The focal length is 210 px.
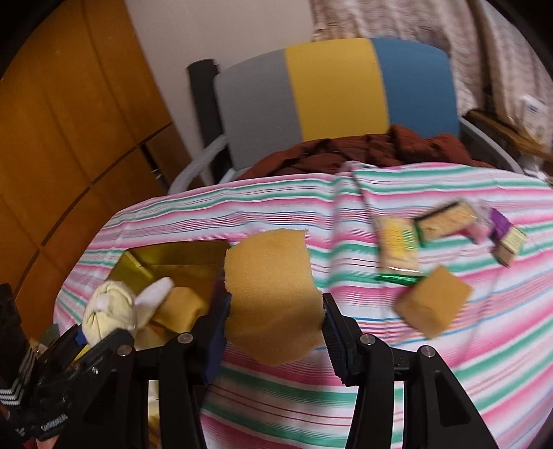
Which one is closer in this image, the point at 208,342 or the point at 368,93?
the point at 208,342

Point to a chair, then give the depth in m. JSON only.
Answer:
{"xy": [331, 90], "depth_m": 0.665}

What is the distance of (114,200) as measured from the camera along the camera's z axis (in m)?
0.810

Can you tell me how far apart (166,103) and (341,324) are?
1.556m

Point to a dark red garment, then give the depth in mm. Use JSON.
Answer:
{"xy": [363, 148], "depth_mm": 669}

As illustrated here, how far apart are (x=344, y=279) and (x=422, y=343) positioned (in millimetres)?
117

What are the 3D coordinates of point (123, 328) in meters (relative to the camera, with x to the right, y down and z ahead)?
(-0.101, 0.058, 0.107)

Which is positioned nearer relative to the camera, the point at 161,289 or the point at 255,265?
the point at 255,265

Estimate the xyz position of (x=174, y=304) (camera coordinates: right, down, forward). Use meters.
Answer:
(-0.125, 0.077, 0.234)

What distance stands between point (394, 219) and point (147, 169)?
122.0cm

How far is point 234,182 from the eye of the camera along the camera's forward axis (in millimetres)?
488

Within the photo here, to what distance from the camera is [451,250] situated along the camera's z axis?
8.43 inches

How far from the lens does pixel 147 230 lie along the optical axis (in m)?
0.475

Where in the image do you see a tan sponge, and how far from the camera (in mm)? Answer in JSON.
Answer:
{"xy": [272, 296], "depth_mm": 105}

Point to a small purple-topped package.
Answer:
[506,238]

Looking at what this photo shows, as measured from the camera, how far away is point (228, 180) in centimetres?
100.3

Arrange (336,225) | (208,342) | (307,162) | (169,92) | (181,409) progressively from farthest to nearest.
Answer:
(169,92)
(307,162)
(336,225)
(208,342)
(181,409)

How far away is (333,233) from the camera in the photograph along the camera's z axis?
0.296 metres

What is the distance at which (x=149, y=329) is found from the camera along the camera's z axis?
0.199m

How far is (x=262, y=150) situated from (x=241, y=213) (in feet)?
2.175

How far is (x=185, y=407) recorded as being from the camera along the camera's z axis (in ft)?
0.138
